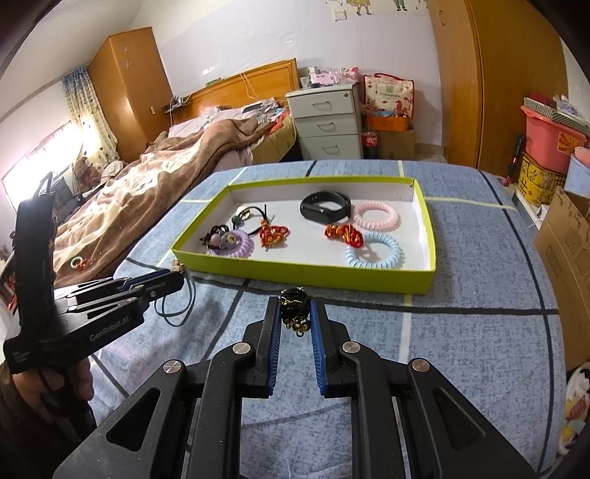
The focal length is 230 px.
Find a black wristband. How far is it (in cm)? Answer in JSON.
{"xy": [316, 213], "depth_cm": 25.7}
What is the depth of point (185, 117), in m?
1.853
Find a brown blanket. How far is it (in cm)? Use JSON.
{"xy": [134, 200], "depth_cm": 66.9}
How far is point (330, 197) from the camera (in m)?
0.291
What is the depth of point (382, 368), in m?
0.062
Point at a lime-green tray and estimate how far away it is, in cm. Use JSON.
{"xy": [406, 282], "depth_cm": 16.3}
